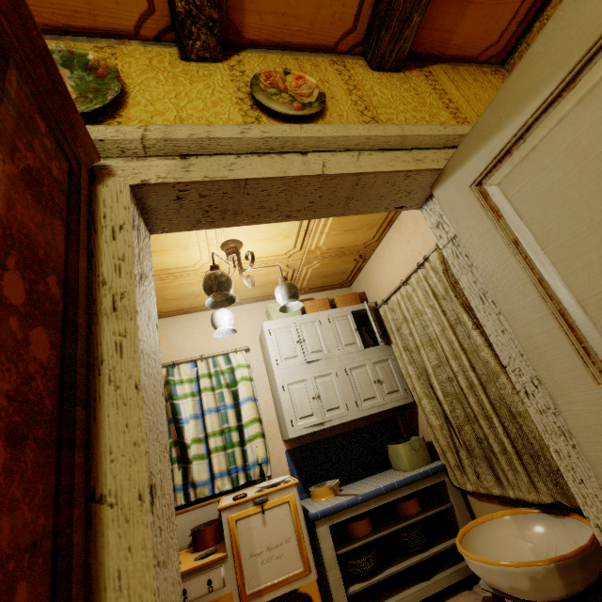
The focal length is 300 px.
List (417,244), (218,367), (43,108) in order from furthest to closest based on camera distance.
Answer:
(218,367) → (417,244) → (43,108)

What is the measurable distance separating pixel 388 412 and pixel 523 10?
3.28 metres

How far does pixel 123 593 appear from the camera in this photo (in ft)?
1.59

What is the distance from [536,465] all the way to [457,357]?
30.3 inches

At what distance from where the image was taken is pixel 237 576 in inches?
80.4

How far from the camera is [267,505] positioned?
7.36ft

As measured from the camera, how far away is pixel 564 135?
76cm

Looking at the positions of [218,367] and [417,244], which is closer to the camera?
[417,244]

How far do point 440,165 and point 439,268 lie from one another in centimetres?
120

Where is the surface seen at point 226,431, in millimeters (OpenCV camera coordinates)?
(-724, 1262, 2916)

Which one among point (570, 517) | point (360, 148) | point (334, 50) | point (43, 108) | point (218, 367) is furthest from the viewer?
point (218, 367)

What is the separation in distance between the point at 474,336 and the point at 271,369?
1.81m

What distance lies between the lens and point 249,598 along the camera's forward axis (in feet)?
6.57

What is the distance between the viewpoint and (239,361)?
320 cm

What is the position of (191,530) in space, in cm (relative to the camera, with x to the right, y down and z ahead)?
(-87, 183, 240)

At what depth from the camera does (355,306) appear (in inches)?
132

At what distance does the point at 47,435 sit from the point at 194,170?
75 cm

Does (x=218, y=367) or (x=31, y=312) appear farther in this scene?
(x=218, y=367)

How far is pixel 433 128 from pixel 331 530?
3.15m

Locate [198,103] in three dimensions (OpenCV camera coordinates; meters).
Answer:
(-0.37, -0.71, 1.09)

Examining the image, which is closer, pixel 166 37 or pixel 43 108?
pixel 43 108

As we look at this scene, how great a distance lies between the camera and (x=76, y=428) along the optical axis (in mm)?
523

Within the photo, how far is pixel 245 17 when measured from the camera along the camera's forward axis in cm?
122
